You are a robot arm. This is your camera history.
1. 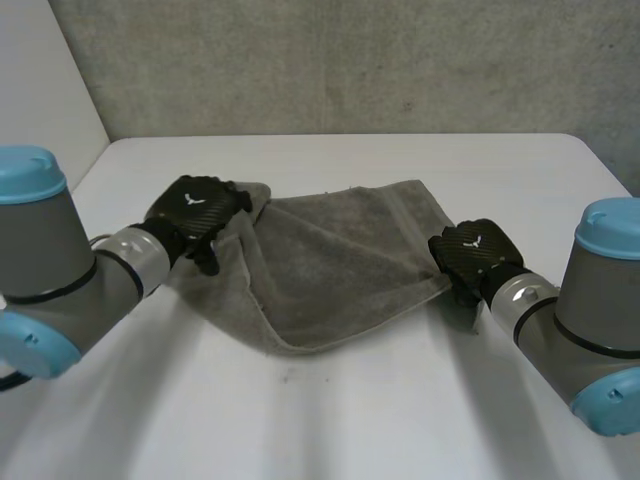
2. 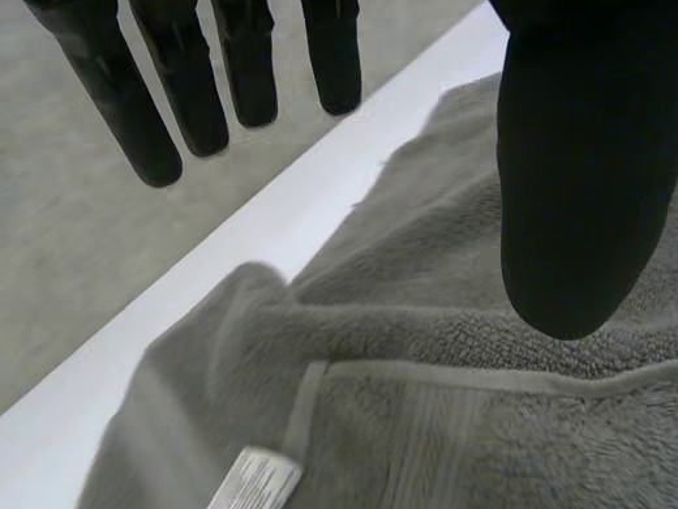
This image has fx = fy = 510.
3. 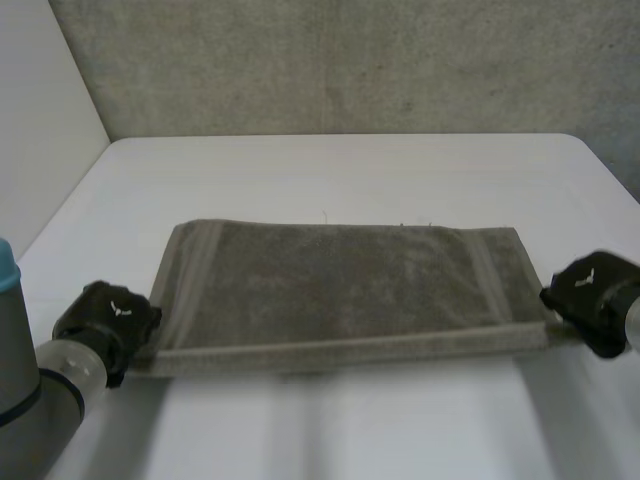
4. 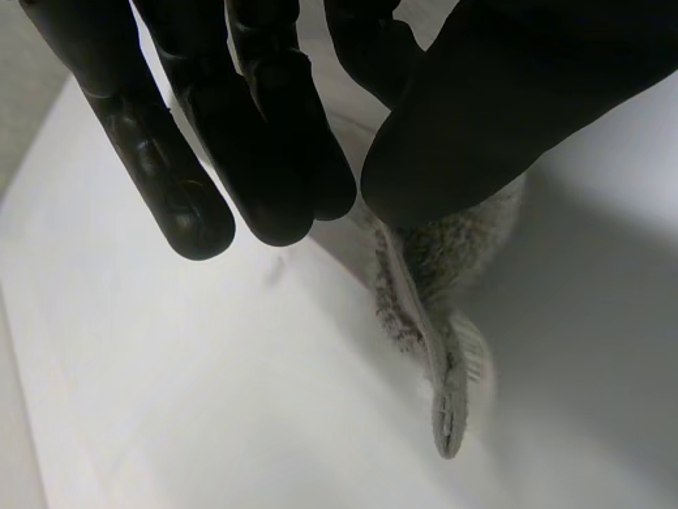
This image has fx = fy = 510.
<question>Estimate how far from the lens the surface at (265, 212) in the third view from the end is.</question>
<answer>Approximately 24.4 in</answer>
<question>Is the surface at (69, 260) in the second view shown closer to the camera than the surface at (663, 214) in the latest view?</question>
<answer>No</answer>
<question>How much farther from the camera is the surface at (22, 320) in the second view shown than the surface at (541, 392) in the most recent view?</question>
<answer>14.9 in</answer>
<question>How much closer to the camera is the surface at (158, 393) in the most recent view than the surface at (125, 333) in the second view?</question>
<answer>9.0 in</answer>
